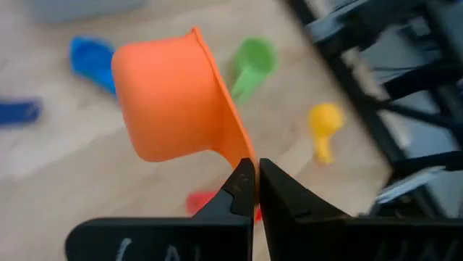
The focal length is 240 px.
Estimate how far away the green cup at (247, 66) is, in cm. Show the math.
True size ~ 6.6 cm
Edge pixels: (236, 56), (263, 81)
Size in pixels = sqrt((263 - 236)**2 + (81 - 56)**2) = 37 px
Depth = focal length * true size / size in pixels = 240 * 6.6 / 37 = 42.8 cm
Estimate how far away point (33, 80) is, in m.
0.297
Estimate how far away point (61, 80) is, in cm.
31.2
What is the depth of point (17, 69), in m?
0.293
